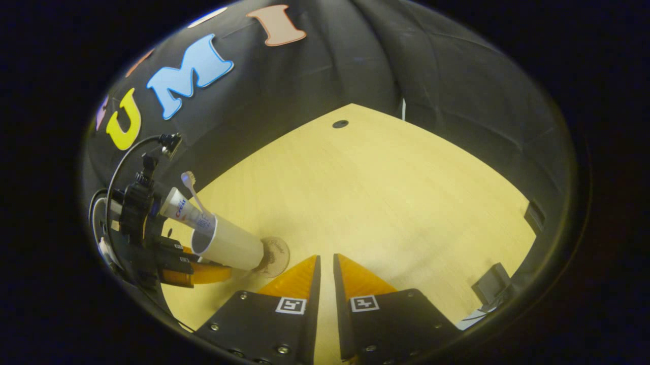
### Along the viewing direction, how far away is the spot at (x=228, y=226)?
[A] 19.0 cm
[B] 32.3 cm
A

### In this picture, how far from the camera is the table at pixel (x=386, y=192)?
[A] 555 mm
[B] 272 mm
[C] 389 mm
B

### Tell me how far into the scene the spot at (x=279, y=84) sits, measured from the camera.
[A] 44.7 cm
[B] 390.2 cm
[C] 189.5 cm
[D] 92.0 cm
A

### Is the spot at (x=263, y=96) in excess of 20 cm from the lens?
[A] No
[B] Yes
B

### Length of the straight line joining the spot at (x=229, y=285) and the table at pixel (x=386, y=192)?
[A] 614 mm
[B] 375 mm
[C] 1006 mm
B

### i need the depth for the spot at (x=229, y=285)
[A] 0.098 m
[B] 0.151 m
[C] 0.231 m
C

